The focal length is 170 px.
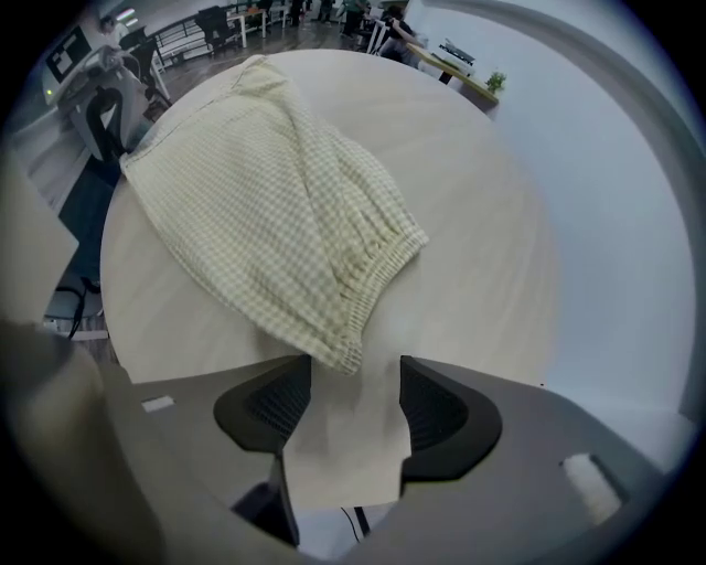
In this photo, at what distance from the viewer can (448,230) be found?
15.0 centimetres

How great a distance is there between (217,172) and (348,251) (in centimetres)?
13.7

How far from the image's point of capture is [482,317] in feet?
0.470

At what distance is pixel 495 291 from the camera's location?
15.3 cm

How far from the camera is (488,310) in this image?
5.75 inches

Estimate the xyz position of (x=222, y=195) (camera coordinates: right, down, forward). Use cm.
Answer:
(-10.6, -6.5, 10.6)

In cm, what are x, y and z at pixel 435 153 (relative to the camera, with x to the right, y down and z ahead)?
(10.3, -15.7, 17.2)

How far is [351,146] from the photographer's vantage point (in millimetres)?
122

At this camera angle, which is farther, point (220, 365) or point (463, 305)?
point (463, 305)

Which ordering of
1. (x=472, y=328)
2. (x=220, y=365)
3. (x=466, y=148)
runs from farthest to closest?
(x=466, y=148) → (x=472, y=328) → (x=220, y=365)

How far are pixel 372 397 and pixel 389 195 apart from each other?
0.516 feet

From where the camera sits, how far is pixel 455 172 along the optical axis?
0.173 metres

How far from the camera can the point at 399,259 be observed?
121mm

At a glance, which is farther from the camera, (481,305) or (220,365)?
(481,305)

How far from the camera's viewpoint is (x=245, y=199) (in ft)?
0.352

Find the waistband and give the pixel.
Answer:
[370, 276]

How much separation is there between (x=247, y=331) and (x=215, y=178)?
0.132m

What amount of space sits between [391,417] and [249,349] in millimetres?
121
